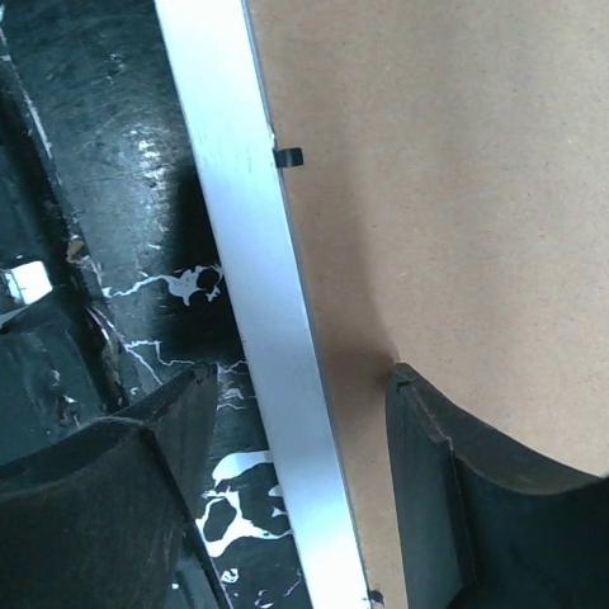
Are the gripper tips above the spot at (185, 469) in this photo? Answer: yes
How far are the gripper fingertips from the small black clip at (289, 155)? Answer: 6 cm
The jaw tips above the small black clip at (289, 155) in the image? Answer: no
